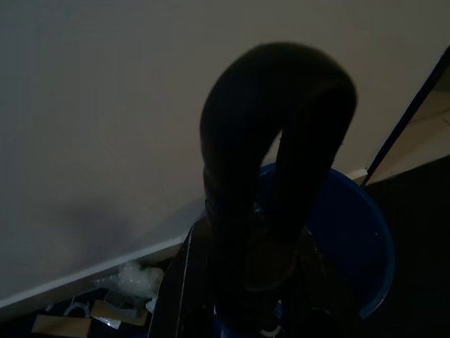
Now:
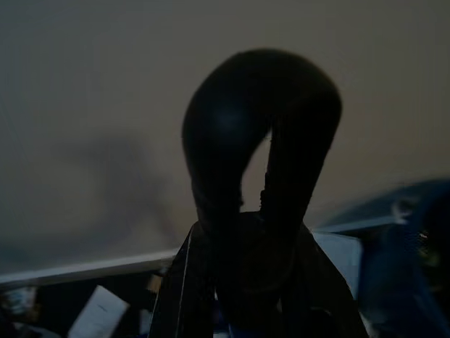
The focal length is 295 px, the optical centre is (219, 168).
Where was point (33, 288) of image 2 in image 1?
out of view
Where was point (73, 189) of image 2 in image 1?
out of view
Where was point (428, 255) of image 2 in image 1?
hidden
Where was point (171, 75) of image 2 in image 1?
out of view
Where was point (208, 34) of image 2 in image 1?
out of view
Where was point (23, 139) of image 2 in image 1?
out of view
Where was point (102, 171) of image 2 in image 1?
out of view
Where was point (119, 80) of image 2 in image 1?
out of view
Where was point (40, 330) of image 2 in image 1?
out of view
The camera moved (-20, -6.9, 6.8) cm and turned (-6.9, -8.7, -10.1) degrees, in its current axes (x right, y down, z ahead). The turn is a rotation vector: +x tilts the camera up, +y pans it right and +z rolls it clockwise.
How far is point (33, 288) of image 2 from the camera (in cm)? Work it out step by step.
Same point in image 1: out of view, so can't triangulate
Estimated depth ≈ 68.1 cm
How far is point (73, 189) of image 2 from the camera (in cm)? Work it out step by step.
Same point in image 1: out of view, so can't triangulate
Estimated depth ≈ 39.5 cm
